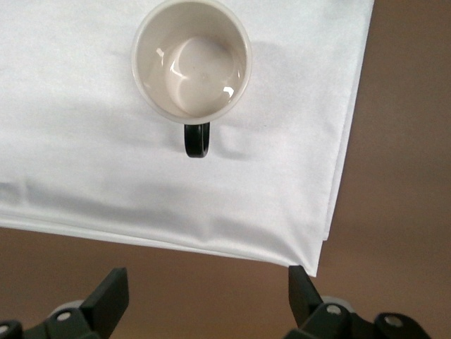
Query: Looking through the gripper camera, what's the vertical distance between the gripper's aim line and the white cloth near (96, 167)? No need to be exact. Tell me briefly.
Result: Approximately 5 cm up.
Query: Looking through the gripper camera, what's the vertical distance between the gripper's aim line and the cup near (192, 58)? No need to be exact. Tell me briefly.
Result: Approximately 16 cm up.
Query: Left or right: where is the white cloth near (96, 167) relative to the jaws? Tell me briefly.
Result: The answer is left.
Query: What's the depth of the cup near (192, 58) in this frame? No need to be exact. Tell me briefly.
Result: 29 cm from the camera.
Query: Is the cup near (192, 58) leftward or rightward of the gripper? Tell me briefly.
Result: My answer: left.
